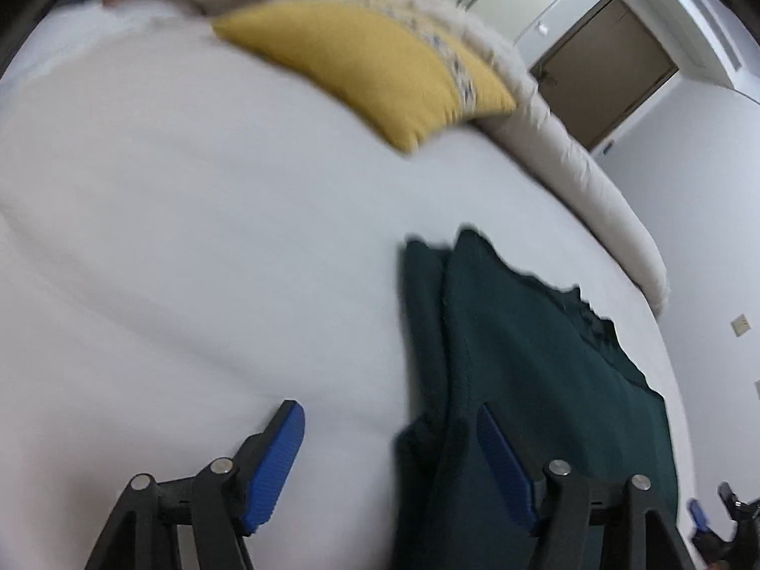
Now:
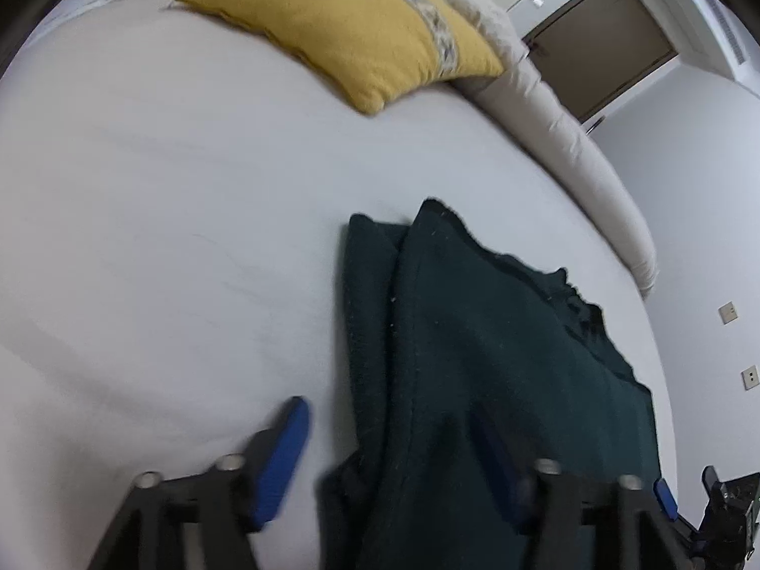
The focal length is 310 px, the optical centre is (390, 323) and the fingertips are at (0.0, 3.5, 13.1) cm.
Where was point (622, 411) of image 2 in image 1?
[637, 414]
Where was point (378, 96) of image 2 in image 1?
[414, 136]
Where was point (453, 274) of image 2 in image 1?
[488, 284]
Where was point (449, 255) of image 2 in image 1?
[483, 271]
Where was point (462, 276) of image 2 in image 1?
[495, 286]
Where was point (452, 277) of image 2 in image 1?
[487, 286]
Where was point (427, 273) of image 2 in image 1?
[468, 282]
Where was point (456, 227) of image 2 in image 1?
[487, 249]
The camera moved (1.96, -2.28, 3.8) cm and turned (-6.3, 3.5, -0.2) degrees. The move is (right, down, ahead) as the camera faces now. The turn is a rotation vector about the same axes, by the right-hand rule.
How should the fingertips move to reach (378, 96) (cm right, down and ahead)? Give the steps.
Match in image 1: (414, 136)
Lens distortion: too large to triangulate
Depth ≈ 22.1 cm
Right of the camera ≈ -1.0 cm
Down from the camera ≈ -20.3 cm
Offset = (right, down, depth) − fingertips = (-1.0, -20.3, 22.1) − (0.0, 3.5, 13.1) = (-1.0, -23.8, 9.0) cm
Between the fingers? no
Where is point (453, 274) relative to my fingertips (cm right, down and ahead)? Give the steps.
Match in image 1: (488, 284)
Lens distortion: small
Corrected for the turn = (488, 284) rotated by (6.3, -3.5, 0.2) degrees = (469, 250)
Parallax in y = 250 − 274 = -24 px
Pixels from centre = 250 − 323 = -73 px
Depth = (focal length × move down − pixels from centre × move ahead) / parallax = (310 × (-2.28) − (-73) × 3.8) / (-24) = (-706.8 − (-277.4)) / (-24) = -429.4 / (-24) = 17.9 cm
Right of the camera ≈ 3.8 cm
Down from the camera ≈ -2.9 cm
Offset = (right, down, depth) − fingertips = (3.8, -2.9, 17.9) − (0.0, 3.5, 13.1) = (3.8, -6.4, 4.8) cm
Between the fingers? no
